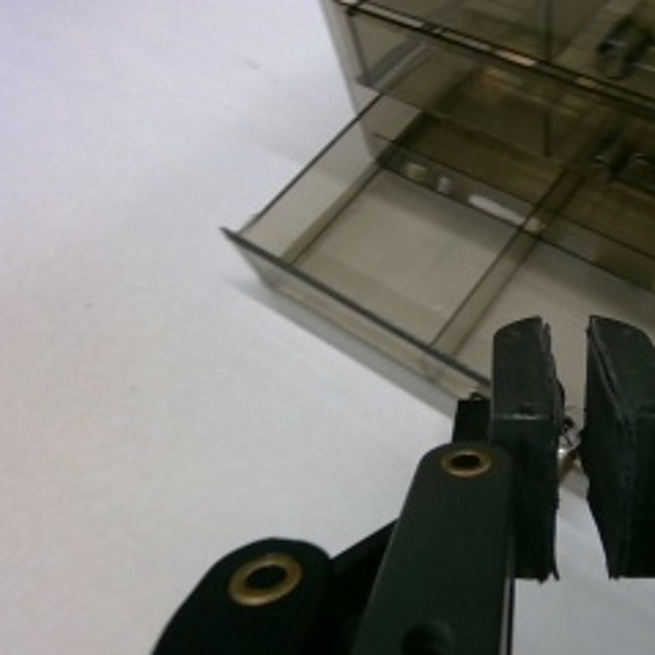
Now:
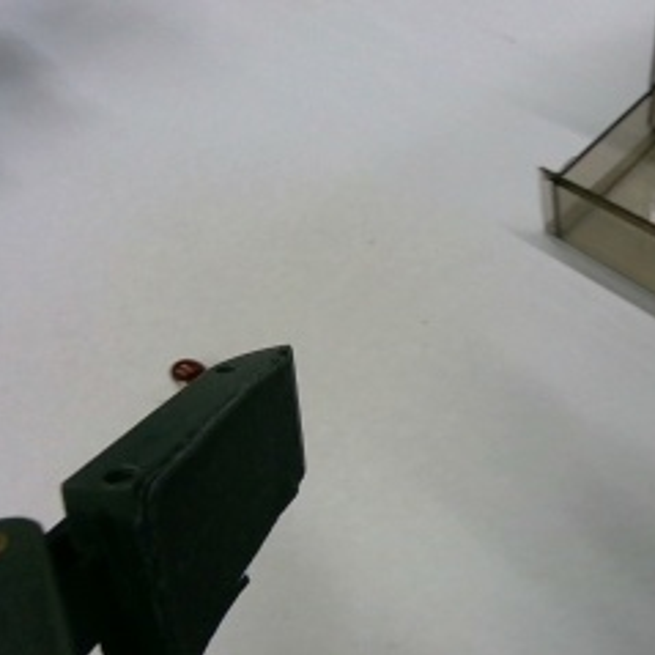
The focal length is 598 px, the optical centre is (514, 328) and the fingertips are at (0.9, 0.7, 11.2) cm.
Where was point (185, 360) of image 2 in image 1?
out of view
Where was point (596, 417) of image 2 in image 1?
[288, 471]
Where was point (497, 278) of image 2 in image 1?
[209, 335]
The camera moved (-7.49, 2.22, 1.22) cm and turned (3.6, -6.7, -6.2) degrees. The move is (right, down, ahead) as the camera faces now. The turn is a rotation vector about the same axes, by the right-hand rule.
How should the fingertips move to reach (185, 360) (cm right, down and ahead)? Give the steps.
In image 1: out of view, so can't triangulate
Depth ~ 18.4 cm
Right of the camera = (x - centre x) * depth / focal length = (185 - 514) * 18.4 / 598 = -10.1 cm
Down from the camera = (y - centre y) * depth / focal length = (360 - 328) * 18.4 / 598 = 1.0 cm
From the fingertips = (right, down, depth) - fingertips = (-10.1, 1.0, 18.4) - (0.9, 0.7, 11.2) = (-11.0, 0.3, 7.2) cm
Between the fingers? no
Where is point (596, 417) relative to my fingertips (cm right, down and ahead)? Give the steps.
In image 1: (288, 471)
Lens distortion: small
Without the rotation = (288, 471) rotated by (-3.6, 6.7, 6.2) degrees = (346, 484)
Shift in x = 346 - 596 = -250 px
Pixels from centre = 346 - 514 = -168 px
Depth = (focal length * move right - pixels from centre * move ahead) / shift = (598 * (-7.49) - (-168) * 1.22) / (-250) = (-4479.02 - (-204.96)) / (-250) = -4274.06 / (-250) = 17.1 cm
Right of the camera = (x - centre x) * depth / focal length = (596 - 514) * 17.1 / 598 = 2.3 cm
Down from the camera = (y - centre y) * depth / focal length = (417 - 328) * 17.1 / 598 = 2.5 cm
From the fingertips = (right, down, depth) - fingertips = (2.3, 2.5, 17.1) - (0.9, 0.7, 11.2) = (1.4, 1.8, 5.9) cm
Between the fingers? no
